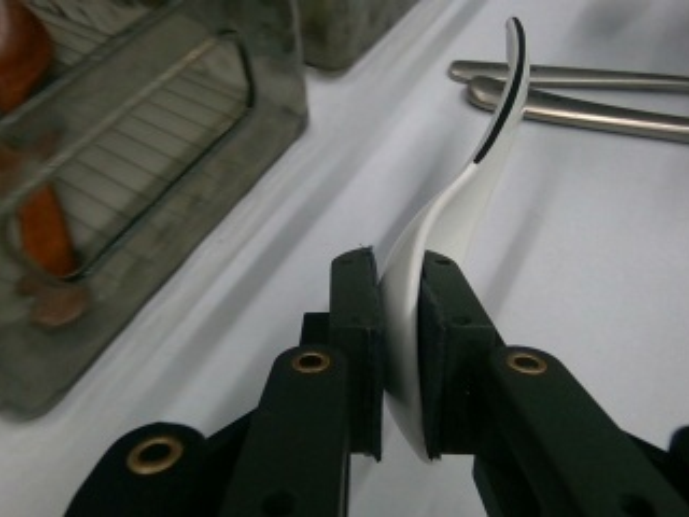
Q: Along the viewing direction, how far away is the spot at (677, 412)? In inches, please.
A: 5.3 inches.
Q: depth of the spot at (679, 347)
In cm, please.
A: 14.4 centimeters.
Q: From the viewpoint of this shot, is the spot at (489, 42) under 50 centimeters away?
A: Yes.
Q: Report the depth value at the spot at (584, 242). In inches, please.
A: 6.5 inches.
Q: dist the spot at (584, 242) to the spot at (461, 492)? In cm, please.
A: 9.6 centimeters.
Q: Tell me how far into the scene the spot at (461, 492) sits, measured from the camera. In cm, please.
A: 12.5 centimeters.
